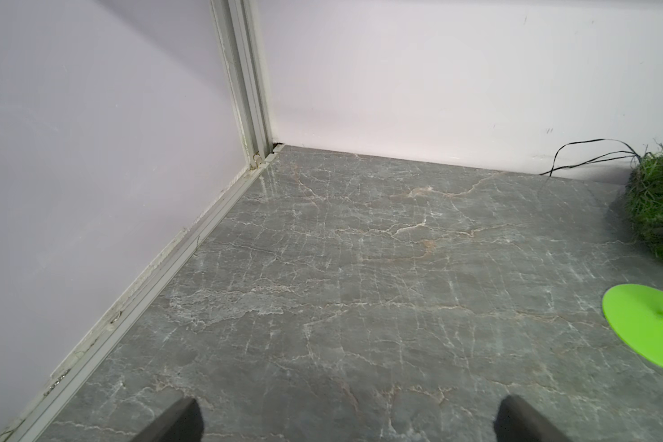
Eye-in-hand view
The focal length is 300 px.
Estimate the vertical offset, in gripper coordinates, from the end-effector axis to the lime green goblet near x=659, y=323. Down 2.5 inches.
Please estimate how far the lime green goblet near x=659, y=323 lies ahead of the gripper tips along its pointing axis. 4.5 inches.
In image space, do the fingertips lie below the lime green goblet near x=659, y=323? Yes.
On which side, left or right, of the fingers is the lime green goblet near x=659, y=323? Right.
